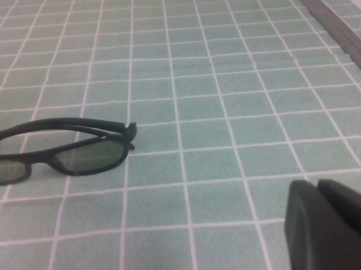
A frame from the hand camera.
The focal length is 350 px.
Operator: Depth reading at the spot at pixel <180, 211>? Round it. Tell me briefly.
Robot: Around 26cm.
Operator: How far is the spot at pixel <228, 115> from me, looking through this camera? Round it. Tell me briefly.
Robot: About 35cm from the camera.
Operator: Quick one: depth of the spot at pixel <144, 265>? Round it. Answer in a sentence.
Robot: I'd estimate 23cm.
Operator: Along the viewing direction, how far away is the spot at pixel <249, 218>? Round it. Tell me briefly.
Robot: 26cm, roughly.
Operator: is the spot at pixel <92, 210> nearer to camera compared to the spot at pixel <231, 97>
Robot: Yes
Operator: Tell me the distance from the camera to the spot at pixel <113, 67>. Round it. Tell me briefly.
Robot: Roughly 42cm from the viewpoint.
